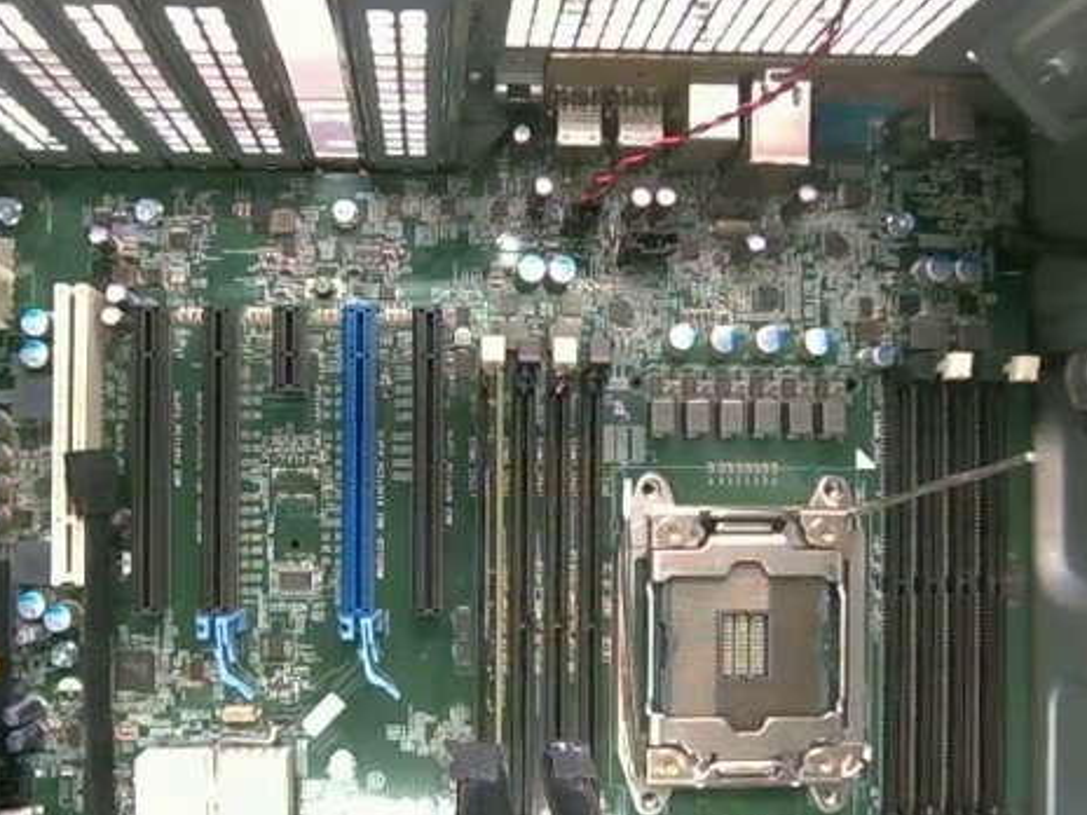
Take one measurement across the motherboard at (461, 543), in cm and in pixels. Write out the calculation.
Actual size ≈ 30.7 cm
Opposite edges: (15, 570), (1027, 510)
Apparent size = √((1027 - 15)² + (570 - 510)²) = 1014 px
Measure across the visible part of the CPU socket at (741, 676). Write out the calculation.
Actual size ≈ 8.3 cm
Opposite edges: (740, 508), (743, 786)
Apparent size = √((743 - 740)² + (786 - 508)²) = 278 px
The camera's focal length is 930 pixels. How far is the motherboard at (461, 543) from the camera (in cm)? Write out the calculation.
Depth = focal length × actual size / apparent size = 930 × 30.7 / 1014 = 28.2 cm
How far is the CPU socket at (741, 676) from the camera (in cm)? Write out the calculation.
Depth = focal length × actual size / apparent size = 930 × 8.3 / 278 = 27.8 cm
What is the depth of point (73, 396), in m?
0.262
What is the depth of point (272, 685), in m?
0.275
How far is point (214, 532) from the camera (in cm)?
26.6
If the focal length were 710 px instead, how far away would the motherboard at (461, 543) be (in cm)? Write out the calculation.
Depth = focal length × actual size / apparent size = 710 × 30.7 / 1014 = 21.5 cm
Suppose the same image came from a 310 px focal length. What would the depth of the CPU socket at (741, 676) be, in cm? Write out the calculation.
Depth = focal length × actual size / apparent size = 310 × 8.3 / 278 = 9.3 cm
